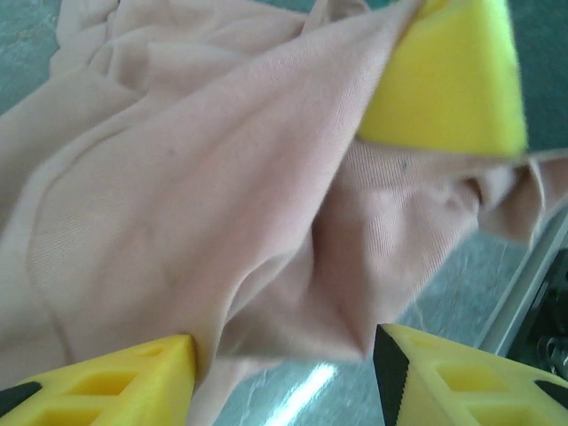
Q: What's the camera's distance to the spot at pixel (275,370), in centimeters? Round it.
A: 21 cm
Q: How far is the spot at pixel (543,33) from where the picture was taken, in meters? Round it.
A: 0.06 m
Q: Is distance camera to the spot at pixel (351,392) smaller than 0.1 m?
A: No
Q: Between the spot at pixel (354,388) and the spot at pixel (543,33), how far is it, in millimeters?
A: 226 mm
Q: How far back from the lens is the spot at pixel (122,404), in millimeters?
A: 58 mm
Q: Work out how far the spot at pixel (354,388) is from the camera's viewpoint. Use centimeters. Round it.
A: 23 cm
